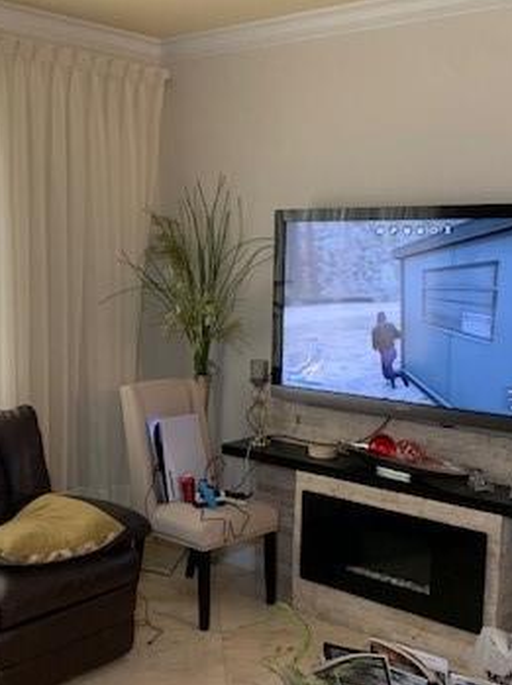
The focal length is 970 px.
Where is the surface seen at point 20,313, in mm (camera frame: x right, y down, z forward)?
(-1057, -130, 4352)

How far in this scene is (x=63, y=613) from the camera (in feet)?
10.9

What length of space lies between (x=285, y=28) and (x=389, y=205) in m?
0.96

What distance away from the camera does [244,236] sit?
4.74m

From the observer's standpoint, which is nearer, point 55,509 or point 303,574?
point 55,509

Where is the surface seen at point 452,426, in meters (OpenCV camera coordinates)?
(0.79, 0.34, 3.88)

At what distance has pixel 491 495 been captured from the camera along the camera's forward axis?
3.58m

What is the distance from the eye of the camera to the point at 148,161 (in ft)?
16.1

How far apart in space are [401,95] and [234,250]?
44.6 inches

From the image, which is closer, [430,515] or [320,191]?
[430,515]

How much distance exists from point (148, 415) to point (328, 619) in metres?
1.19

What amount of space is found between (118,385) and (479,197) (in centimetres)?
201

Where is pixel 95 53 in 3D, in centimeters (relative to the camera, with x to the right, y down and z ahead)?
(-75, -134, 461)

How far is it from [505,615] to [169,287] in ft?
7.08

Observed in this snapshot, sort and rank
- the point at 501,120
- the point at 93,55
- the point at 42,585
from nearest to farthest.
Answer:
the point at 42,585 < the point at 501,120 < the point at 93,55

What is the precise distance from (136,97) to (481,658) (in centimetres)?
305

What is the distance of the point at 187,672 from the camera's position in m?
3.57

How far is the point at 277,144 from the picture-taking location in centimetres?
457

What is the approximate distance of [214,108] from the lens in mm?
4813

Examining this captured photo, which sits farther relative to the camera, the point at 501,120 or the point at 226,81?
the point at 226,81

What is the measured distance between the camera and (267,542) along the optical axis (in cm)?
424

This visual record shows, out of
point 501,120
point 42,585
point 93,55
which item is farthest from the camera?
point 93,55

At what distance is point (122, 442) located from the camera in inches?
190
